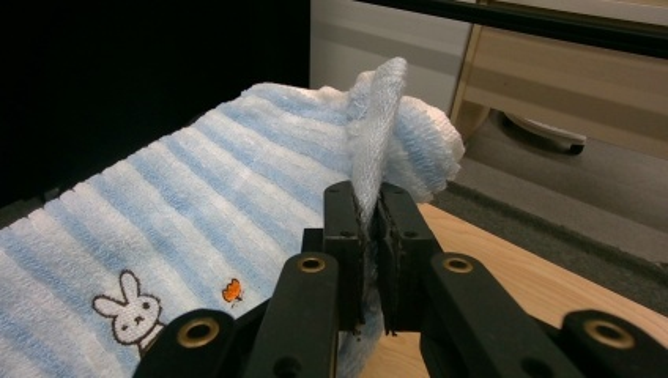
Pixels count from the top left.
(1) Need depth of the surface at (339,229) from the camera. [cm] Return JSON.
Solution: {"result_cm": 8.2}
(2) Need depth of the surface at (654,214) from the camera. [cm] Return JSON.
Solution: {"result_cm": 129.7}
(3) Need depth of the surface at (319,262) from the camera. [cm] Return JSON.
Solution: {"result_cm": 7.1}
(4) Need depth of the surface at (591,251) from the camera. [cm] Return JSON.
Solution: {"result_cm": 118.0}
